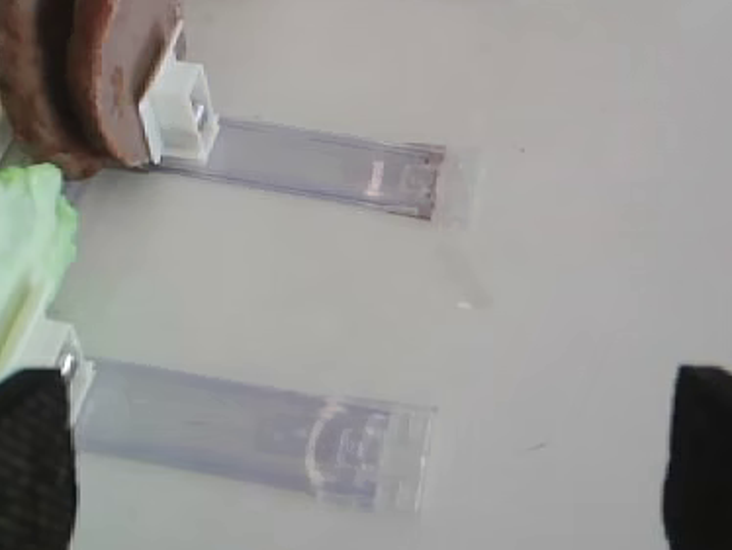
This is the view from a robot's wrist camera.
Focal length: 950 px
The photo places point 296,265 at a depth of 15.2 inches.
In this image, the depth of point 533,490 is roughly 13.2 inches.
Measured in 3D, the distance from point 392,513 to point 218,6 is 10.7 inches.
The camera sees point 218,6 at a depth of 18.6 inches.
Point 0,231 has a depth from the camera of 11.5 inches.
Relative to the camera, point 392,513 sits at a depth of 13.0 inches.
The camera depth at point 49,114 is 14.0 inches.
